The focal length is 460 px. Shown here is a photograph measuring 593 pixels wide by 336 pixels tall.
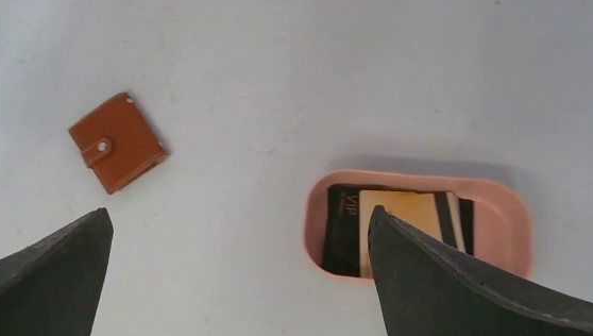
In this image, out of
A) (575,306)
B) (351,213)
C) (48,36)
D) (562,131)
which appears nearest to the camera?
(575,306)

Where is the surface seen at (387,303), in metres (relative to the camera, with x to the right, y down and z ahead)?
(0.025, 0.039, 0.134)

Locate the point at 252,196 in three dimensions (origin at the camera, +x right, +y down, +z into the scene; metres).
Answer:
(-0.047, 0.029, 0.478)

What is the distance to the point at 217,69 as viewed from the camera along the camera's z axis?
53.8cm

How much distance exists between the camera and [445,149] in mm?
478

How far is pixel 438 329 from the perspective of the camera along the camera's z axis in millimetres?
102

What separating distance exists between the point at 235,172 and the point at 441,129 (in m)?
0.217

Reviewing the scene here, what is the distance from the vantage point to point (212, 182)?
48.8 cm

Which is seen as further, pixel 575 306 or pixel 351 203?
pixel 351 203

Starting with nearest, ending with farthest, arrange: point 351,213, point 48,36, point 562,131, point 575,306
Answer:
1. point 575,306
2. point 351,213
3. point 562,131
4. point 48,36

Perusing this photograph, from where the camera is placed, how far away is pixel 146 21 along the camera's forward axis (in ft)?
1.885

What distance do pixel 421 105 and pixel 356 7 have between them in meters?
0.146

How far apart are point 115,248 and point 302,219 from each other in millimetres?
202

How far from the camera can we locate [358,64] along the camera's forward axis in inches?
20.54

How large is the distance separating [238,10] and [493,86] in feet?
0.997

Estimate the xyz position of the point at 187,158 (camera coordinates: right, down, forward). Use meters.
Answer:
(-0.122, -0.010, 0.500)

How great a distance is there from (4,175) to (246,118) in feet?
0.993

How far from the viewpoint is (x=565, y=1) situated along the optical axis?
524 mm

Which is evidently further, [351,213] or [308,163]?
[308,163]

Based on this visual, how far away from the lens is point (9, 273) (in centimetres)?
8.6

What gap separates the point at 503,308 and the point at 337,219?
36.0 centimetres

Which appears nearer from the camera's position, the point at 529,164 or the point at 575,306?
the point at 575,306

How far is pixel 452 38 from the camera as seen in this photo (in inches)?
20.54
